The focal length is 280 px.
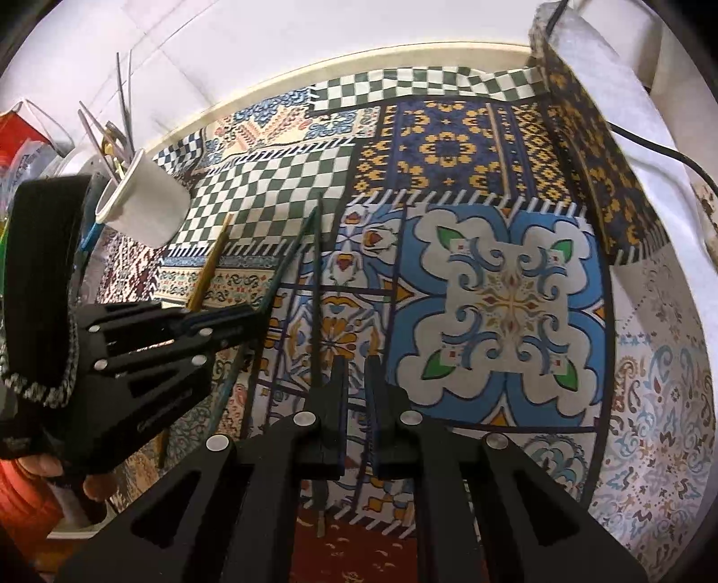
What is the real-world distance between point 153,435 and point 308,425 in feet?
0.206

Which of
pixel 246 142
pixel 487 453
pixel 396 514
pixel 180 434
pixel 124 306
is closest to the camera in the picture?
pixel 487 453

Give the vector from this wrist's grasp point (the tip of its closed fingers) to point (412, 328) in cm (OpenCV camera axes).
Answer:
(3.2, -1.9, 1.8)

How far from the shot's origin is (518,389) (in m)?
0.118

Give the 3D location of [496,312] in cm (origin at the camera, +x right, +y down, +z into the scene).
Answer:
(7.7, 0.9, 13.4)

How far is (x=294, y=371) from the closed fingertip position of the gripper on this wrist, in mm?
51

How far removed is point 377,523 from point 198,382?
12.2 cm

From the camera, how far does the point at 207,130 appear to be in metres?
0.291

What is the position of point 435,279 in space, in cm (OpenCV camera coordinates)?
(4.7, -1.0, 15.0)

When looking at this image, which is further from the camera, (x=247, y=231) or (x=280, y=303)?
(x=247, y=231)

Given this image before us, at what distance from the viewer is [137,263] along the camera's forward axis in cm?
27.9

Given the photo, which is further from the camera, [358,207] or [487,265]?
[358,207]

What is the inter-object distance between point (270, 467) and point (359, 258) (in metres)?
0.133

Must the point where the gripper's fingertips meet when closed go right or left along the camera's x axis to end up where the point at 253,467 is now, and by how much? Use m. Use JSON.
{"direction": "left", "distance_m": 0.028}

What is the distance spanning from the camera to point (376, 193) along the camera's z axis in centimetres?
18.4

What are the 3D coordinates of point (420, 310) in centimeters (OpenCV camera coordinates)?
(3.8, 0.8, 14.9)

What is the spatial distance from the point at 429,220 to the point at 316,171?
107 millimetres

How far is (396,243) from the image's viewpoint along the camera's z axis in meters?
0.165

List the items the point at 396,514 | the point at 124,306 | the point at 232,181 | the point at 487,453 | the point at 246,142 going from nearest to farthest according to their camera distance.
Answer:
the point at 487,453, the point at 396,514, the point at 124,306, the point at 232,181, the point at 246,142

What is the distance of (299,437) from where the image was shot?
0.229 ft

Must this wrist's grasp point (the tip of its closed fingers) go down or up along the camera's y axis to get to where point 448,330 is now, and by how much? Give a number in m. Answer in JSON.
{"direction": "up", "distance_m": 0.018}

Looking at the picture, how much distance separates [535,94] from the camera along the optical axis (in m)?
0.155

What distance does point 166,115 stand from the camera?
0.278m

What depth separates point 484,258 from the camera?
0.144 metres

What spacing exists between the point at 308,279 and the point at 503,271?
12.1cm

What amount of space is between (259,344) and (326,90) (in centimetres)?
25.7
